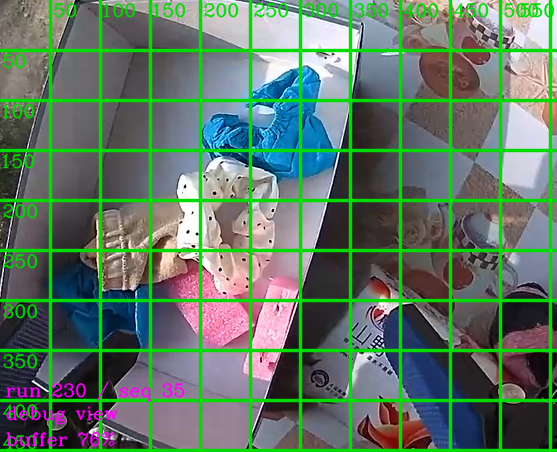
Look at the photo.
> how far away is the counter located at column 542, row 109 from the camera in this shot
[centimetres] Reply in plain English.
About 27.7cm from the camera.
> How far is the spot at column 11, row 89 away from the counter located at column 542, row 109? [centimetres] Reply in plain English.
Approximately 161.9cm.
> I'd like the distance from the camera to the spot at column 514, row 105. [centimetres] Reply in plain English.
The camera is 28.2cm from the spot at column 514, row 105.
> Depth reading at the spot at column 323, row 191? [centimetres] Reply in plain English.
It's about 30.7cm away.
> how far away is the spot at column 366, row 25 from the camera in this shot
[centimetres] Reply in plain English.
About 29.9cm from the camera.
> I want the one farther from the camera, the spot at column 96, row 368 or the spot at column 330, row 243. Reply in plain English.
The spot at column 330, row 243.
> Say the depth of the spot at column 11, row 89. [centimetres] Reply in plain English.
124.1cm or so.
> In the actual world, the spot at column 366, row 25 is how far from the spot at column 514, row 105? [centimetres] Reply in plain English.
Close to 13.9cm.
